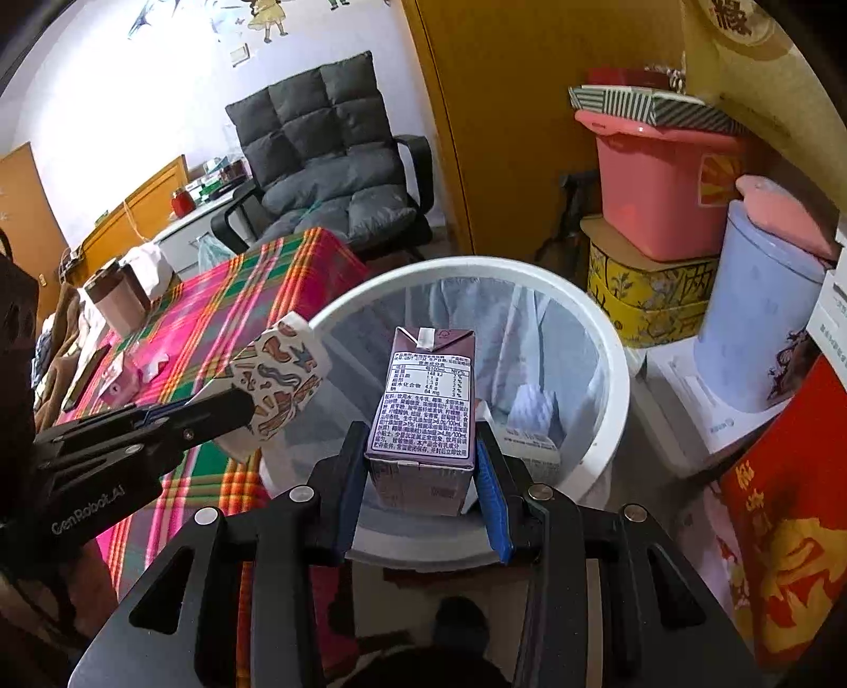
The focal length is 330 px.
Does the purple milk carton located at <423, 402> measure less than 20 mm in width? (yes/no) no
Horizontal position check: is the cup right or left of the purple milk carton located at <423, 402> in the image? left
